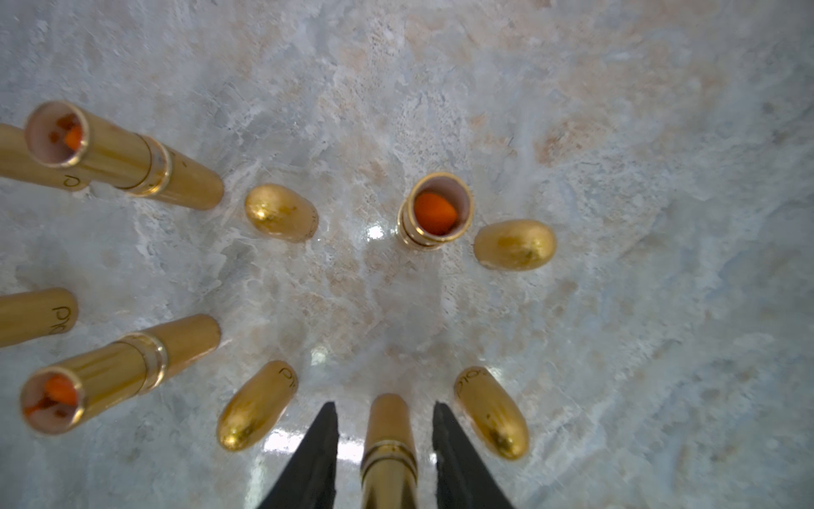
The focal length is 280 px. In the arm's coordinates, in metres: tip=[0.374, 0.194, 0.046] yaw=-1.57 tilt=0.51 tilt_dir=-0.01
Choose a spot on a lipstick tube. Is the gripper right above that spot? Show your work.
Lipstick tube: pixel (390, 441)
Going straight down, the gripper lands at: (390, 376)
Error right in the image ≈ 0.000 m
Error up in the image ≈ -0.008 m
Image right, in the arm's axes = (cos(yaw), sin(yaw)) = (cos(-1.57), sin(-1.57)) = (0.001, -1.000)
Image up, in the arm's axes = (-sin(yaw), cos(yaw)) = (1.000, 0.001)
Move = error right × image right + error up × image up = 0.000 × (0.001, -1.000) + (-0.008) × (1.000, 0.001) = (-0.008, 0.000) m
Goal = tip + move = (0.374, 0.194) + (-0.008, 0.000) = (0.366, 0.194) m
Length of the move = √((-0.008)² + 0.000²) = 0.008 m
Lined up (within 0.02 m)? 0.008 < 0.02, so yes
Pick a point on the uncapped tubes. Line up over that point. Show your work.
Uncapped tubes: pixel (436, 211)
Going straight down, the gripper lands at: (390, 376)
Error right in the image ≈ 0.011 m
Error up in the image ≈ 0.060 m
Image right, in the arm's axes = (cos(yaw), sin(yaw)) = (cos(-1.57), sin(-1.57)) = (0.001, -1.000)
Image up, in the arm's axes = (-sin(yaw), cos(yaw)) = (1.000, 0.001)
Move = error right × image right + error up × image up = 0.011 × (0.001, -1.000) + 0.060 × (1.000, 0.001) = (0.060, -0.011) m
Goal = tip + move = (0.374, 0.194) + (0.060, -0.011) = (0.434, 0.183) m
Length of the move = √(0.060² + (-0.011)²) = 0.061 m
Lined up before moving (within 0.02 m)? 0.061 ≥ 0.02, so no
